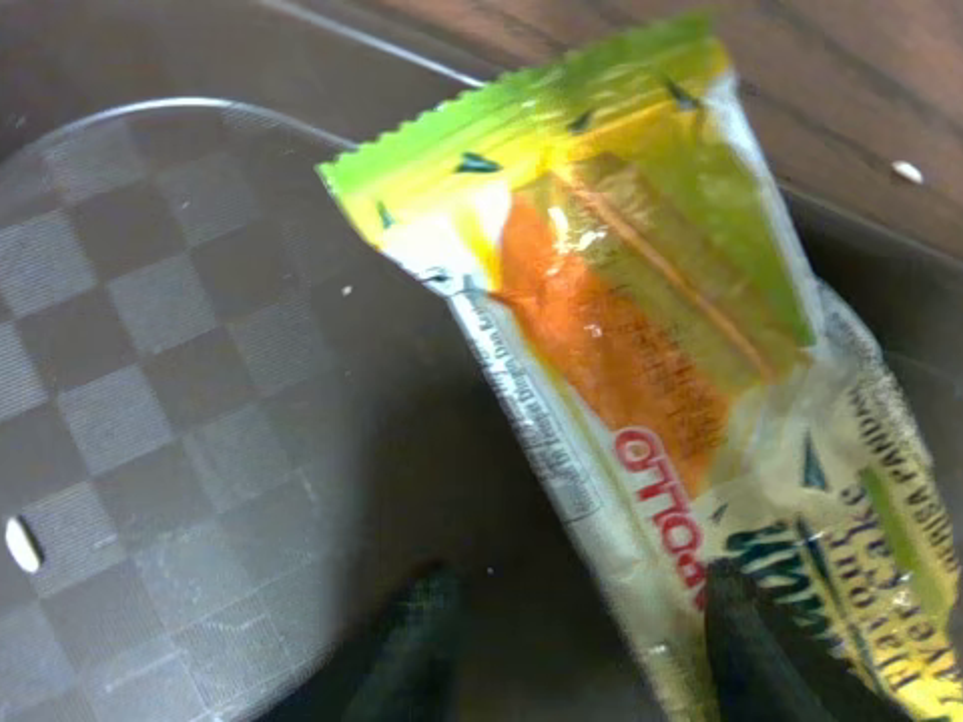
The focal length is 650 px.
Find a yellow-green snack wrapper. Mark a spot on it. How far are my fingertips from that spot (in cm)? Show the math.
Where the fingertips would meet: at (565, 592), depth ≈ 9.5 cm
Yellow-green snack wrapper: at (689, 382), depth ≈ 8.9 cm
Ahead = object depth − fingertip depth = 8.9 − 9.5 = -0.6 cm
Right of the fingertips ≈ 1.7 cm
Down from the fingertips ≈ -3.1 cm
Distance = √(ahead² + right² + down²) = √((-0.6)² + 1.7² + (-3.1)²) = 3.6 cm
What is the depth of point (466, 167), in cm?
8.6
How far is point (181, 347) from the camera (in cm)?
9.7
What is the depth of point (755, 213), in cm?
9.1
